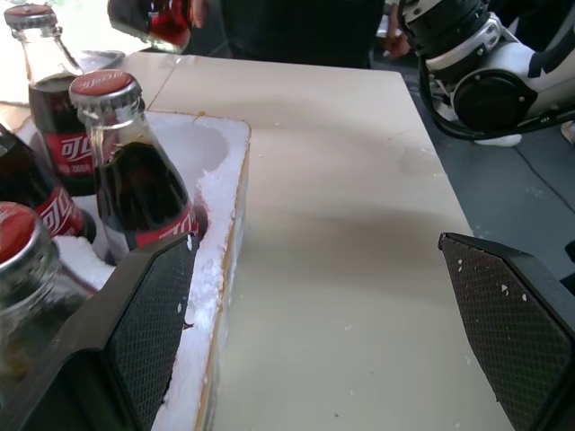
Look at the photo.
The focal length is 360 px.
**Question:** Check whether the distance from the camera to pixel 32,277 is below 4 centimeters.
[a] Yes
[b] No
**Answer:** [b]

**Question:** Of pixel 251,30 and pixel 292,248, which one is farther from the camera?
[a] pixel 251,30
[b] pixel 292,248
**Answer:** [a]

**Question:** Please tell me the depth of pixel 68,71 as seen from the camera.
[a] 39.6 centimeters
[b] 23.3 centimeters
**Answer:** [b]

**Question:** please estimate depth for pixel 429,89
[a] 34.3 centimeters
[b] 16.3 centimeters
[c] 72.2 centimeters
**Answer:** [a]

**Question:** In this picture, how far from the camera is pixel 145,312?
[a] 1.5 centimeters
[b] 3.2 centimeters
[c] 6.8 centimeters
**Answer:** [c]

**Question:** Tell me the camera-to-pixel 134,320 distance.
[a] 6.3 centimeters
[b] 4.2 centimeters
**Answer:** [a]

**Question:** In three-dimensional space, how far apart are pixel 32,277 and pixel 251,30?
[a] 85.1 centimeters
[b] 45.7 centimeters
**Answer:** [a]

